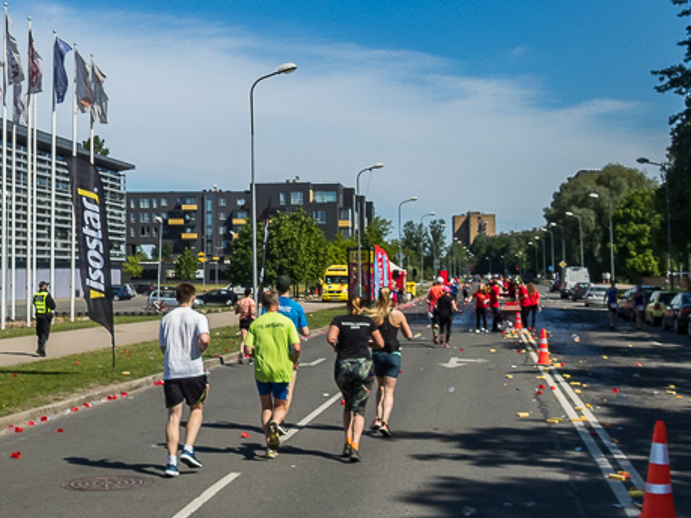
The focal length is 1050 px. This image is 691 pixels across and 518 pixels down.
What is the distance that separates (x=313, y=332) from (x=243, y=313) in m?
24.7

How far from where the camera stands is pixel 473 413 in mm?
15915

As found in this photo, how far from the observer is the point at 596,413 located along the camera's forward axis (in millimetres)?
15894

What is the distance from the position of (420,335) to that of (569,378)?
1758 cm

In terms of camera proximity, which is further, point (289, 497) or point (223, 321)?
point (223, 321)

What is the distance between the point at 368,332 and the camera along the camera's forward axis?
39.5 ft

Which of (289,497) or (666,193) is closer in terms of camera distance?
(289,497)

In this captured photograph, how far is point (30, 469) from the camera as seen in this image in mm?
10593

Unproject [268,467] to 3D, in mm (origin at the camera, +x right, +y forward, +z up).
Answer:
(-808, 10878, -2142)

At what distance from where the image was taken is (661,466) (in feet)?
28.2

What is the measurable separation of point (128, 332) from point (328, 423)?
25191 millimetres

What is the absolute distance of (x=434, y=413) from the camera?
51.9ft

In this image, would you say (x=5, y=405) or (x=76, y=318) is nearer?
(x=5, y=405)

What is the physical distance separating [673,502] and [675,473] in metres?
1.82

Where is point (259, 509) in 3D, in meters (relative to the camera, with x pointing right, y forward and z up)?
(-0.73, 8.75, -2.07)

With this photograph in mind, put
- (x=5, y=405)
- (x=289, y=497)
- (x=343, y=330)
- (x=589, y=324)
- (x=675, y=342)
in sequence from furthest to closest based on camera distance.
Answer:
(x=589, y=324)
(x=675, y=342)
(x=5, y=405)
(x=343, y=330)
(x=289, y=497)

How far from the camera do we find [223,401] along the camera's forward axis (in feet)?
57.3

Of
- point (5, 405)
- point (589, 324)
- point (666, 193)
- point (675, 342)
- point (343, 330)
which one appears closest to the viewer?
point (343, 330)

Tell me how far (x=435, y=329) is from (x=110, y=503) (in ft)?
81.5

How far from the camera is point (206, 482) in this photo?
9923mm

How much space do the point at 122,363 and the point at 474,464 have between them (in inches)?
535

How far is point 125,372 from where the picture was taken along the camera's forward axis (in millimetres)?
21131

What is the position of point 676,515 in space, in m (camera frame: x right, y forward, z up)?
(2.53, 8.73, -1.99)
